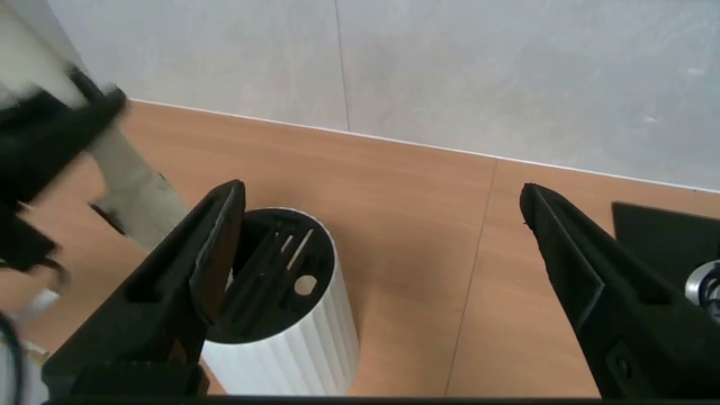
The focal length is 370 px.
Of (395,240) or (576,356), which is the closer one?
(576,356)

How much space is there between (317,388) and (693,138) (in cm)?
67.1

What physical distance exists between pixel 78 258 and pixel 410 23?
2.270 ft

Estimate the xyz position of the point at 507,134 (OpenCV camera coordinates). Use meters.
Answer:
(0.282, -0.125, 0.685)

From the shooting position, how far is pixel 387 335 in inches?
18.38

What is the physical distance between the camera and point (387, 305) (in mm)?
500

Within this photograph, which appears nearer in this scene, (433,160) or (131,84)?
(433,160)

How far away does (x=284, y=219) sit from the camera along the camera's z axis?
0.359 meters

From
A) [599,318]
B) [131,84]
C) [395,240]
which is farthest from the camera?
[131,84]

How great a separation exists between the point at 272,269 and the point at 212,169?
0.526m

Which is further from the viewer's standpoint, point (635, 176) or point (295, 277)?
point (635, 176)

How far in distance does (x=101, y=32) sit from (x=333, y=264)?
0.992 metres

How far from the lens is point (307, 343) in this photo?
0.298m

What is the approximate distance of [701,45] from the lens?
1.604 ft

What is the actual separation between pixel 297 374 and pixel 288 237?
0.120 meters

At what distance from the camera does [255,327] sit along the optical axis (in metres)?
0.275

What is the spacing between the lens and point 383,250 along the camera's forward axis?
1.876 ft

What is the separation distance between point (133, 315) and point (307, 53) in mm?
738

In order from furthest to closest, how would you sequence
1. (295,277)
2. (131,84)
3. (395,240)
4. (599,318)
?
(131,84)
(395,240)
(295,277)
(599,318)

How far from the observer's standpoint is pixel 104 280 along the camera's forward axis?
576 mm

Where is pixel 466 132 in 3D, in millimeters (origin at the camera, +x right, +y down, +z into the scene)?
(212, -135, 714)

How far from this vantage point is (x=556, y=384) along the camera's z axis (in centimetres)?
40.6

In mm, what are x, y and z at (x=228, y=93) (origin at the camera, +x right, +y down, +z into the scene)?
(-314, -262, 893)
